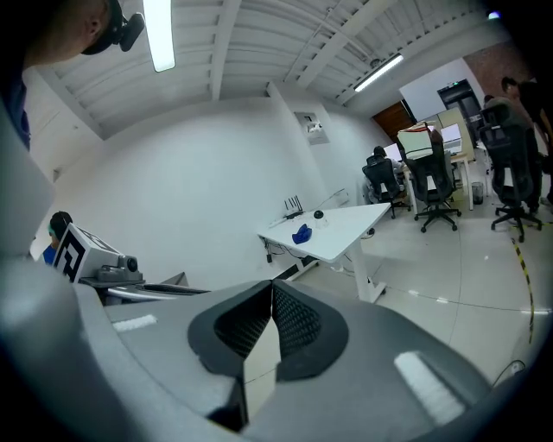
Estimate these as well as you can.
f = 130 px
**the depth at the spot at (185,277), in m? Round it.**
1.15

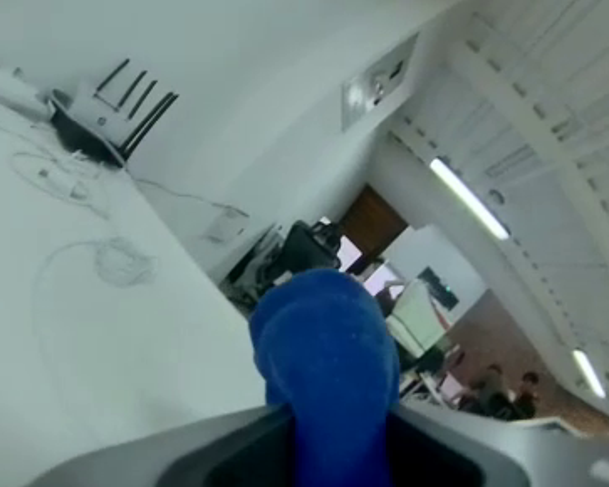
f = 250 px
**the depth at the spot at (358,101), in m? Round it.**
1.35

